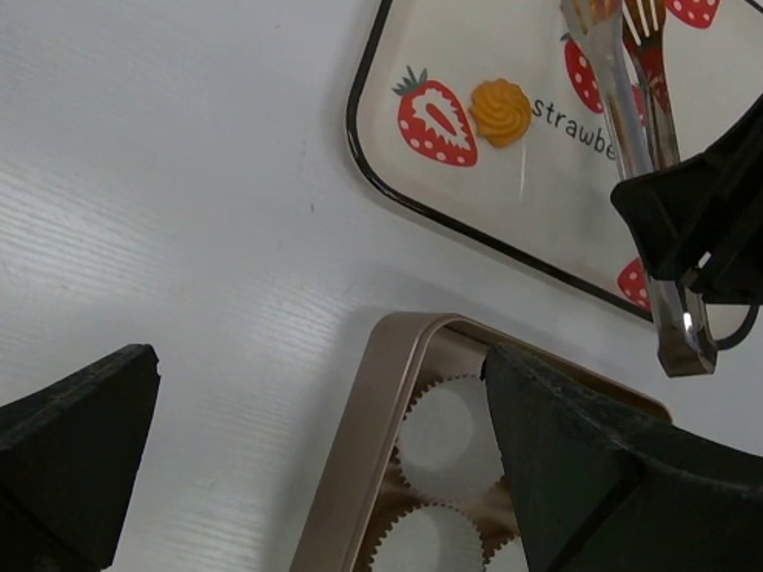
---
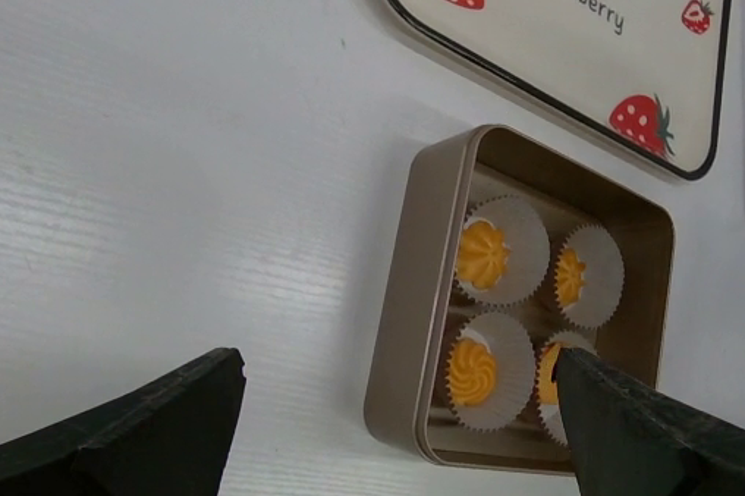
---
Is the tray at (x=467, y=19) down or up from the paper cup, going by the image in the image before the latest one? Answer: Up
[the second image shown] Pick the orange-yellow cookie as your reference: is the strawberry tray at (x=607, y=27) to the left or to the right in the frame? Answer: Right
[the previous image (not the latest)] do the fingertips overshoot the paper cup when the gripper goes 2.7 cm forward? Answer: Yes
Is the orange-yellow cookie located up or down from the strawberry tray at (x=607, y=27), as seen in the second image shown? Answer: Down
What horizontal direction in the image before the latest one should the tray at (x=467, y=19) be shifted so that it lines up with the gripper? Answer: Left
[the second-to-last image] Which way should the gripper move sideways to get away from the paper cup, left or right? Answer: Left
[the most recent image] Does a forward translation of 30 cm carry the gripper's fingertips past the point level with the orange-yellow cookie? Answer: Yes
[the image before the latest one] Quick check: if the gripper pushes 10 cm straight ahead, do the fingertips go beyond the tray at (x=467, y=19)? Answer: No
